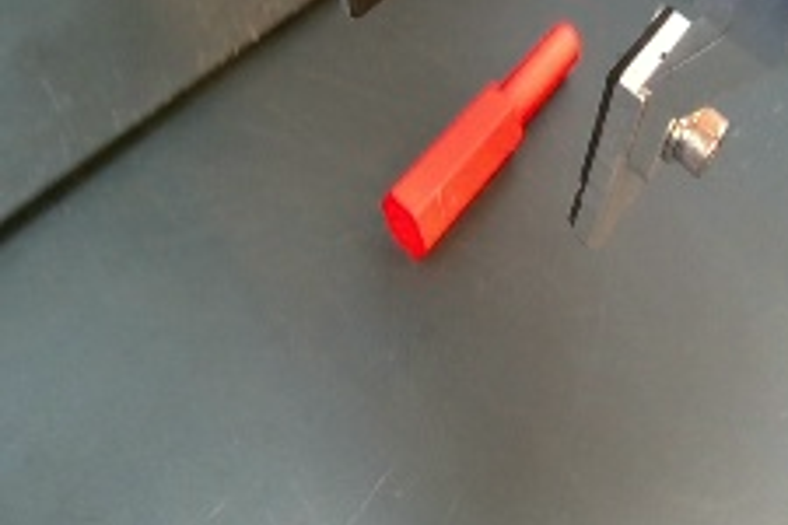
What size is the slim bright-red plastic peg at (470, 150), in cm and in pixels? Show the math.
Real size ~ 10.3 cm
Edges: (396, 236), (576, 30)
Apparent size = sqrt((576 - 396)**2 + (236 - 30)**2) = 274 px
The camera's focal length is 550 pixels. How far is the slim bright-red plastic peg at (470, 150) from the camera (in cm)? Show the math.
Depth = focal length * real size / apparent size = 550 * 10.3 / 274 = 20.7 cm
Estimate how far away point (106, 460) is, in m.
0.161
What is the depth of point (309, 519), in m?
0.155
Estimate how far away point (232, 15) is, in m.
0.232
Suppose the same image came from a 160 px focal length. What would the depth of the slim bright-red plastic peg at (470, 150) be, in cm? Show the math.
Depth = focal length * real size / apparent size = 160 * 10.3 / 274 = 6.0 cm
